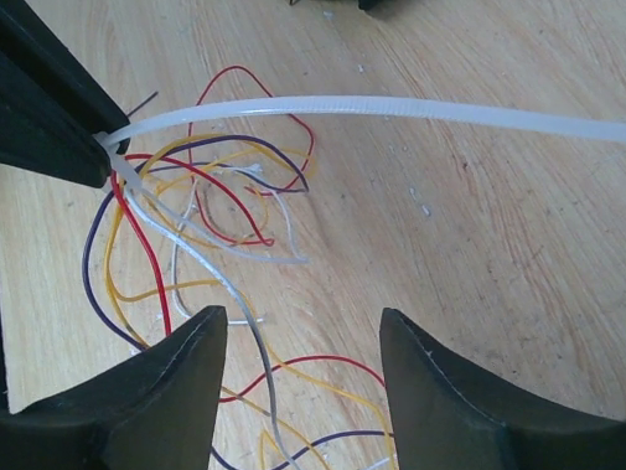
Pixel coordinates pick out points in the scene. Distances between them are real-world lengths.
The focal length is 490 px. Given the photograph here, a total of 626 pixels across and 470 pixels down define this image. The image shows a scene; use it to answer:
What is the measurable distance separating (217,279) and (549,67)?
0.271 meters

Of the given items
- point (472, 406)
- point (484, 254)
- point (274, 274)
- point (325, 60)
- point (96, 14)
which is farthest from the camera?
point (96, 14)

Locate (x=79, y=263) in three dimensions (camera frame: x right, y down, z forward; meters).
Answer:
(-0.168, 0.021, 0.349)

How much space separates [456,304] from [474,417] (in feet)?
0.735

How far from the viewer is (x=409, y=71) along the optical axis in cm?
36.5

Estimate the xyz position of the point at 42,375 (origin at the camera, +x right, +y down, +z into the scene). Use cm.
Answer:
(-17.9, 9.3, 31.6)

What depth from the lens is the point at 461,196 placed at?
1.025 ft

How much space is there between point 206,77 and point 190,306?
0.644 feet

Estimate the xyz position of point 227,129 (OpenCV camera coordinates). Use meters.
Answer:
(-0.065, -0.080, 0.376)

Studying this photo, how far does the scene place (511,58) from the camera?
351 millimetres

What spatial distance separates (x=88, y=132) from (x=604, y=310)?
26.7cm

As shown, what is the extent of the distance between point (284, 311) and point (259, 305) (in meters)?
0.017

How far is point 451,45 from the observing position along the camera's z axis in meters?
0.368

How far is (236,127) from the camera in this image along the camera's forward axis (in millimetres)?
375

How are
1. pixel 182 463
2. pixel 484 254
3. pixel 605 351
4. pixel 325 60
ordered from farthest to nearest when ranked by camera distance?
pixel 325 60
pixel 484 254
pixel 605 351
pixel 182 463

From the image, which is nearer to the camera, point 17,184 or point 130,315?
point 130,315

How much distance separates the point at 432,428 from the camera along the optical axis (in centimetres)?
8.6

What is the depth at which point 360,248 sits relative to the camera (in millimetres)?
311

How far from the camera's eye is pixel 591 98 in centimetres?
32.4

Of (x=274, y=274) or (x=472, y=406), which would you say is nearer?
(x=472, y=406)

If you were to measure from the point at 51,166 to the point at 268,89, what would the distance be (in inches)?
10.54

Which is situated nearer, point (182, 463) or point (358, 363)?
point (182, 463)

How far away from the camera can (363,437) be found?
261mm
